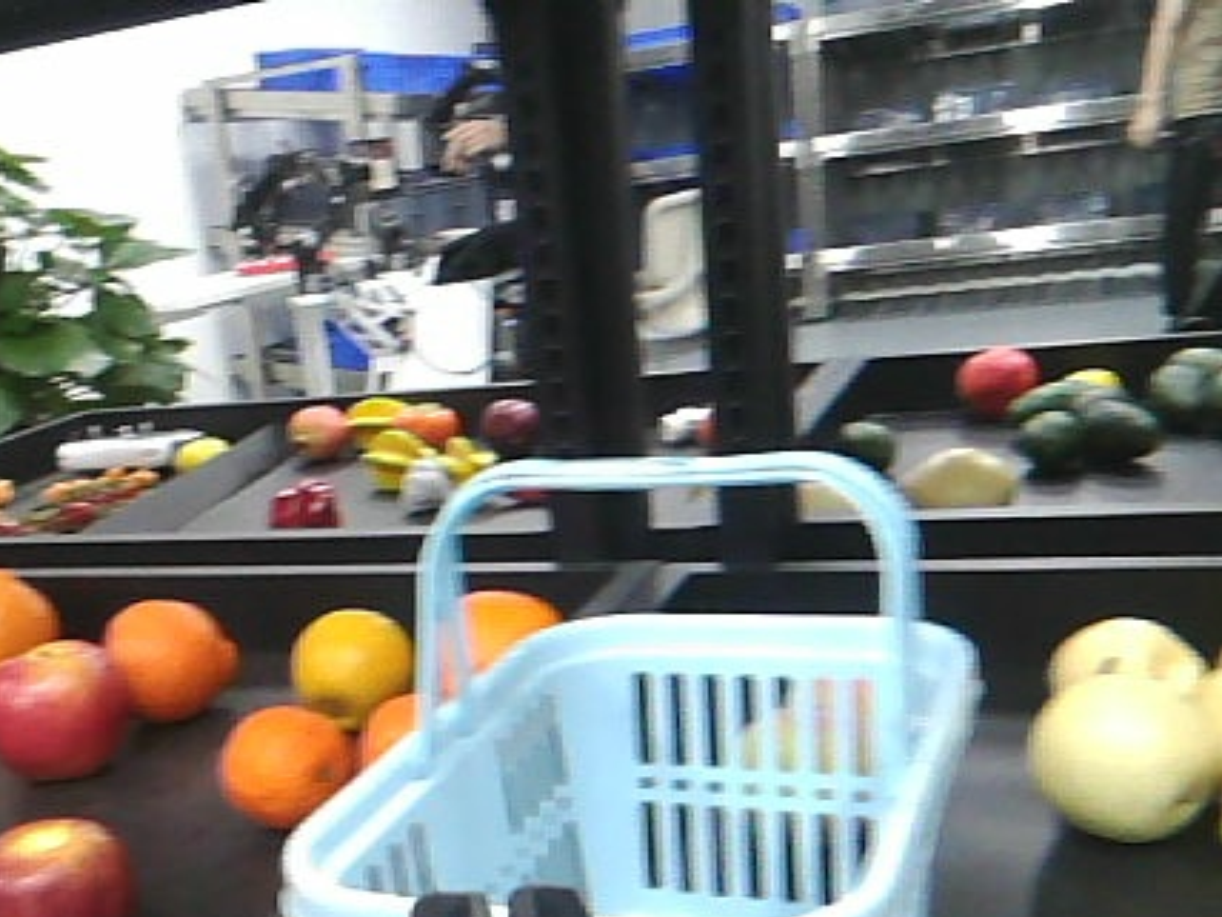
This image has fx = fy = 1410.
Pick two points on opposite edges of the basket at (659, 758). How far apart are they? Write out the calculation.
Physical size ~ 20.2 cm
Edge pixels: (423, 659), (933, 874)
Apparent size = sqrt((933 - 423)**2 + (874 - 659)**2) = 553 px
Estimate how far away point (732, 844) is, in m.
0.648
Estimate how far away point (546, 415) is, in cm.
104.0
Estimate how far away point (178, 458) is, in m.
1.901
